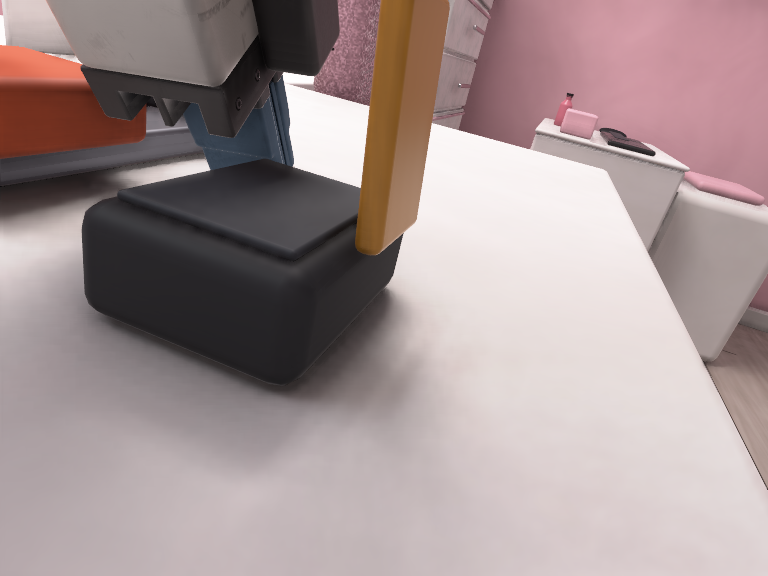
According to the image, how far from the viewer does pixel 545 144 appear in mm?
1731

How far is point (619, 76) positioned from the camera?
2354 millimetres

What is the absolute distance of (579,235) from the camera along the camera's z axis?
347 mm

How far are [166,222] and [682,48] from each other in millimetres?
2745

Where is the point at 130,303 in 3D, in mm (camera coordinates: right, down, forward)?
(-68, 4, 133)

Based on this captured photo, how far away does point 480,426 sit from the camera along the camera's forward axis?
0.137 metres

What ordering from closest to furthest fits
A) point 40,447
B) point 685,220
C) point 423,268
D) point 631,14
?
point 40,447, point 423,268, point 685,220, point 631,14

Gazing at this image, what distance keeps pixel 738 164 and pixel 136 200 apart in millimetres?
2838

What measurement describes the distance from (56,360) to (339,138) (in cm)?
39.4

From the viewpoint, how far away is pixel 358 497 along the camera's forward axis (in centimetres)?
10.7

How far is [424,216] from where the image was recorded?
30.6cm

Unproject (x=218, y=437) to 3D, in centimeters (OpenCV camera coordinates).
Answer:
(-3.8, 3.4, 11.3)

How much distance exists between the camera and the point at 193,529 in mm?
92

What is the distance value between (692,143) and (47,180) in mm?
2740

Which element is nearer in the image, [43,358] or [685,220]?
[43,358]

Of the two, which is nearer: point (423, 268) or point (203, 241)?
point (203, 241)

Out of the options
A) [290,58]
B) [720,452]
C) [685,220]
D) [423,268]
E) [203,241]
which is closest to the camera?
[203,241]

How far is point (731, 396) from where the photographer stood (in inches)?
71.25

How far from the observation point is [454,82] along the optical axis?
2071mm

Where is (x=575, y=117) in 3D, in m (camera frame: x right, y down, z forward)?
(0.667, -0.594, 1.734)

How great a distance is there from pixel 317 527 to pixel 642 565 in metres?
0.070

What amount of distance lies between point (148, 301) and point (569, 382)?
13.3cm

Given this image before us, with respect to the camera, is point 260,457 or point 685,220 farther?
point 685,220
